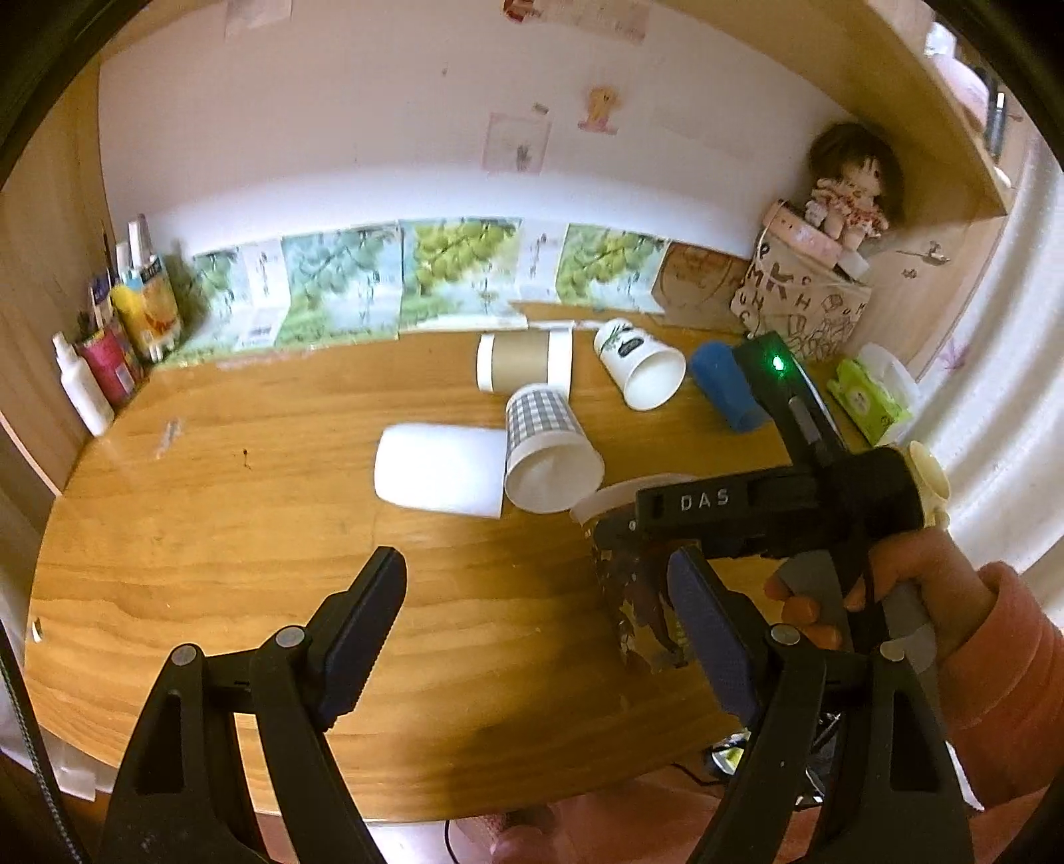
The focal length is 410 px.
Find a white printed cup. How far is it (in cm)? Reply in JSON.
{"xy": [648, 370], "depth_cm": 38.9}
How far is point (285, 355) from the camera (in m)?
0.385
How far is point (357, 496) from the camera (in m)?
0.293
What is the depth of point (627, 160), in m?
0.407
